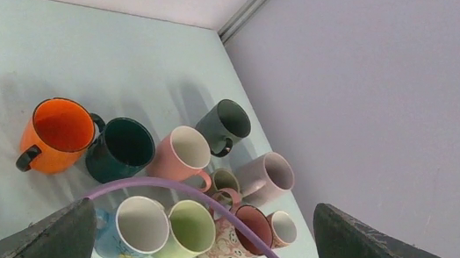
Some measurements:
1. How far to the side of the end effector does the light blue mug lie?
left 11.1 cm
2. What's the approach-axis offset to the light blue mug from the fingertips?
21.0 cm
